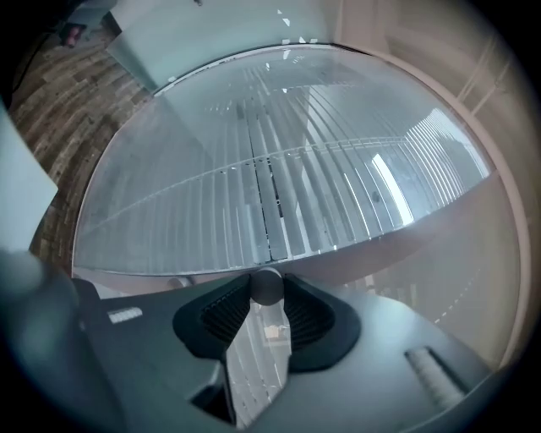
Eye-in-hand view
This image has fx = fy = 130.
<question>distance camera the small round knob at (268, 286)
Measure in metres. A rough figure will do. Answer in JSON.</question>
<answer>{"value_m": 0.09}</answer>
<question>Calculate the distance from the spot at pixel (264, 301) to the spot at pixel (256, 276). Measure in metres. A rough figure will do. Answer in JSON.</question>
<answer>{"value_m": 0.02}</answer>
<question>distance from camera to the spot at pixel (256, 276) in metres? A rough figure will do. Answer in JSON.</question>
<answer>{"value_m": 0.09}</answer>
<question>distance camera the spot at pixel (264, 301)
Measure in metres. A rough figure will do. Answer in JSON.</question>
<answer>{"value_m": 0.09}</answer>
